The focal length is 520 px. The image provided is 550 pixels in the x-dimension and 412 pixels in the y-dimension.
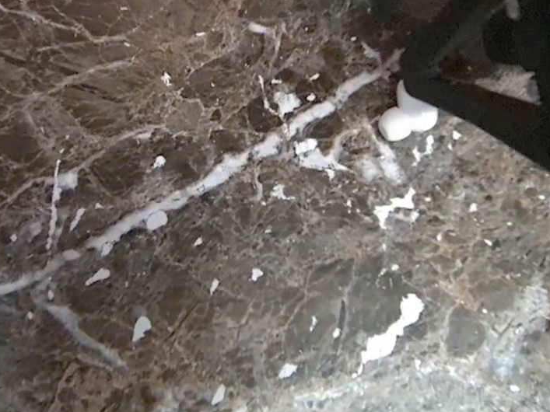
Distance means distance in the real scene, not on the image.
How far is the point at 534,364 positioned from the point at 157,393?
0.472 feet

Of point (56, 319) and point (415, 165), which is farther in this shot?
point (415, 165)

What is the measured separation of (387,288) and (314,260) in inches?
1.18

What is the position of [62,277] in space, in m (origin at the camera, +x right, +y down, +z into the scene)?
(-0.077, 0.023, 0.185)

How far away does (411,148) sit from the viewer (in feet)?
0.718

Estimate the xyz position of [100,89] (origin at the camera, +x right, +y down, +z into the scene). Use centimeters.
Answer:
(-6.8, -4.3, 19.4)

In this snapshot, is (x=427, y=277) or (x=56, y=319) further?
(x=427, y=277)

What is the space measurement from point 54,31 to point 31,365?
11.6 cm

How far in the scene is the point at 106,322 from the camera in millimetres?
187

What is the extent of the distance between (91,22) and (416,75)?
0.125 meters

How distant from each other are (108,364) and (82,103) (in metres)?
0.090

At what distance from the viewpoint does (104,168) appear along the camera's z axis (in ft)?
0.628

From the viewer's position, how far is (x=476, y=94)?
172 mm

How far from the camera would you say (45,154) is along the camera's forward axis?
0.187 metres

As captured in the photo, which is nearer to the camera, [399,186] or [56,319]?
[56,319]

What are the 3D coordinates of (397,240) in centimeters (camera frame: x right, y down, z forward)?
(4.6, 1.1, 21.3)

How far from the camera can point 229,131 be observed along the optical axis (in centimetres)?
20.3

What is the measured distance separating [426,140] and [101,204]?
0.433 ft

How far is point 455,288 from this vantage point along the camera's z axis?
0.709ft

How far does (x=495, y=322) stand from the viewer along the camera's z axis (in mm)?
218

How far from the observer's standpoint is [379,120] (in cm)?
21.6
